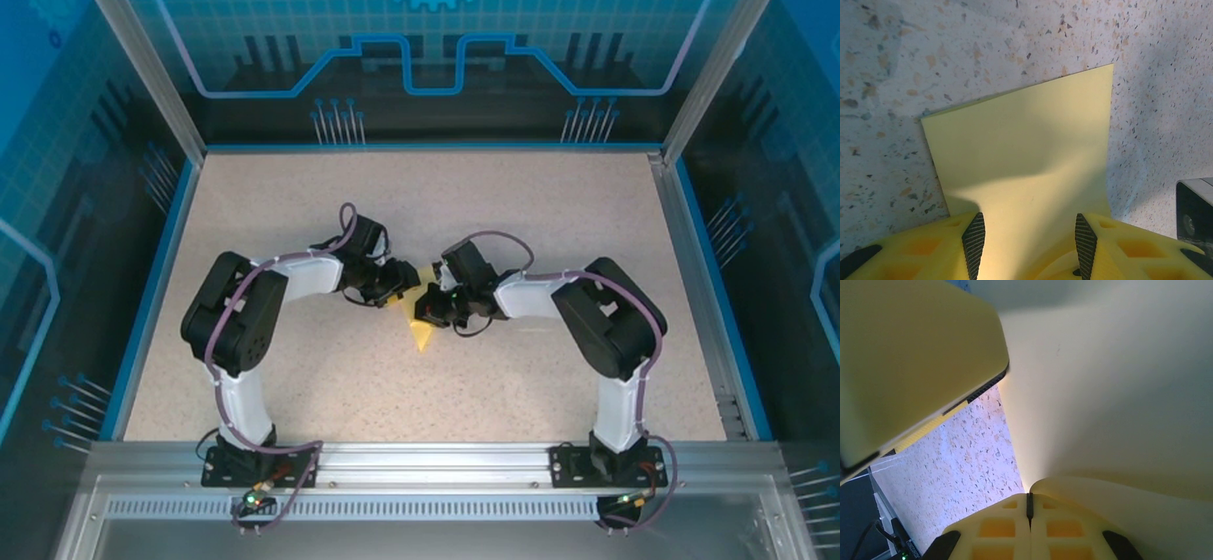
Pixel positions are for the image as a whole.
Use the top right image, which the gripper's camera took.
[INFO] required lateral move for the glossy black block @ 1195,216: right
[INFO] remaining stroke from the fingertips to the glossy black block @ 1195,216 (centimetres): 1.2
